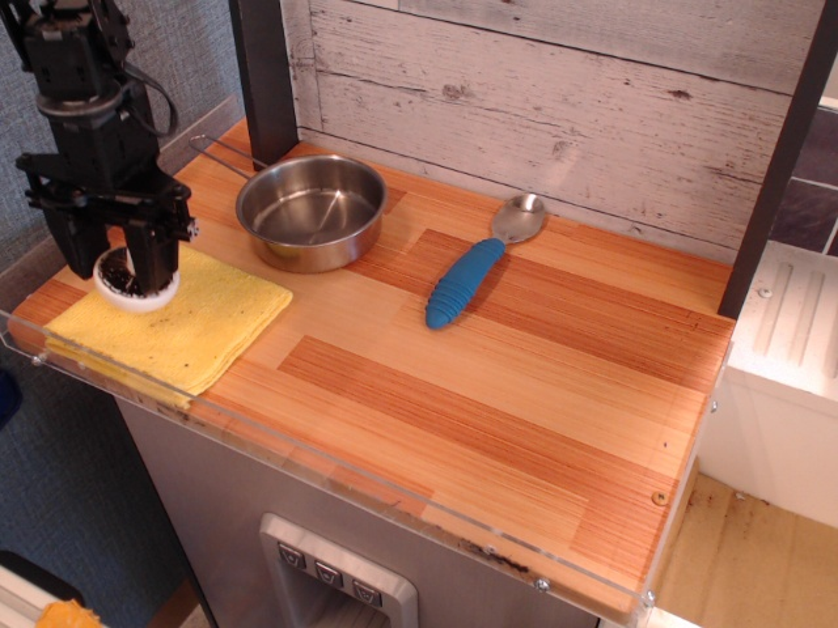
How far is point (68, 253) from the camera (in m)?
0.44
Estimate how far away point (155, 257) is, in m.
0.42
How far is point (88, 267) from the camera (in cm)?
45.7
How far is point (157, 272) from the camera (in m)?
0.43
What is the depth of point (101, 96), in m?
0.38
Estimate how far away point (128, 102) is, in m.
0.40
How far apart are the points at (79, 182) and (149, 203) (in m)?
0.04
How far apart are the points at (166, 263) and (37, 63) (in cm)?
12.6
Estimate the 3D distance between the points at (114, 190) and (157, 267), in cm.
4.7
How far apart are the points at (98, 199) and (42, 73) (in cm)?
8.0
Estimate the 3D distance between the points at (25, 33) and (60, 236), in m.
0.12
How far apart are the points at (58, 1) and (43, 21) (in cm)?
2.6
